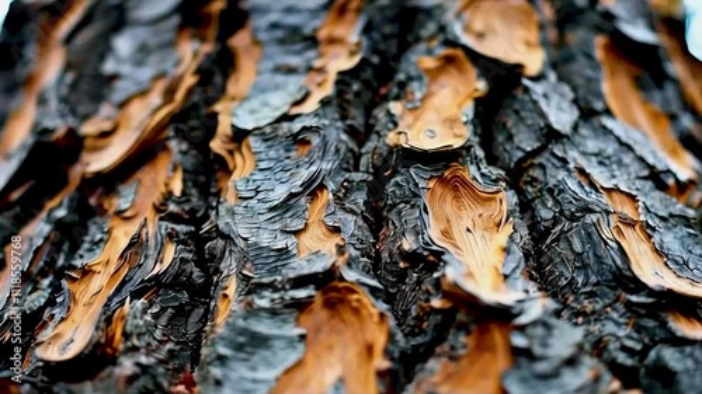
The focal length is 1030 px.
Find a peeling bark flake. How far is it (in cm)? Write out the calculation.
Pixel: (107, 264)
Edges: (54, 359), (169, 152)
Size in the image = √((169 − 54)² + (359 − 152)²) = 237 px
Real size ≈ 9.0 cm
Depth = focal length × real size ÷ size in the image = 1030 × 9.0 ÷ 237 = 39.1 cm
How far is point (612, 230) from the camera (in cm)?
38.1
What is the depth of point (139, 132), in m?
0.43
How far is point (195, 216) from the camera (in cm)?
41.9
